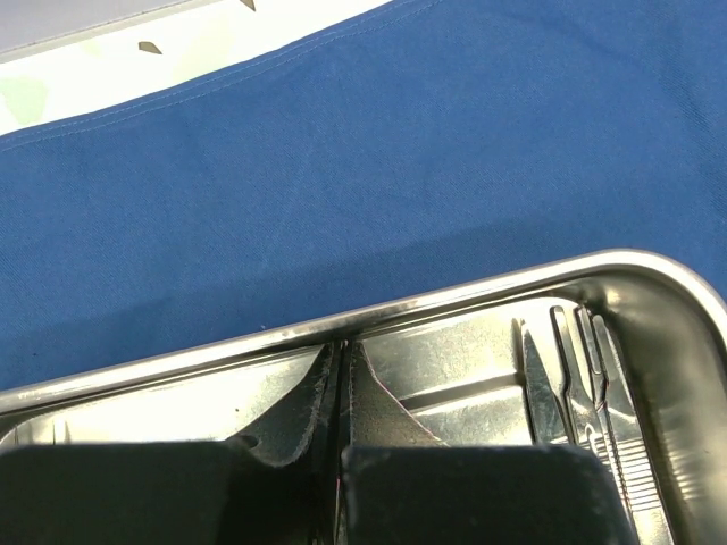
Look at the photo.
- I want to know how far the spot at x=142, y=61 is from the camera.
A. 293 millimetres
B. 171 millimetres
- B
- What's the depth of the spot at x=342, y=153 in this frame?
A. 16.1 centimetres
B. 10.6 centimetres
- A
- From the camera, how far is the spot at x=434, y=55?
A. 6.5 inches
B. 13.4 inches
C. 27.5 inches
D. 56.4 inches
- A
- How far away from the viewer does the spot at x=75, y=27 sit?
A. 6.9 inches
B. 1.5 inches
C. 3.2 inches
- A
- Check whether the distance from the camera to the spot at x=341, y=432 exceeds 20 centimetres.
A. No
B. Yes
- A
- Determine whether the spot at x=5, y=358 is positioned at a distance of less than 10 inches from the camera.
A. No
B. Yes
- B
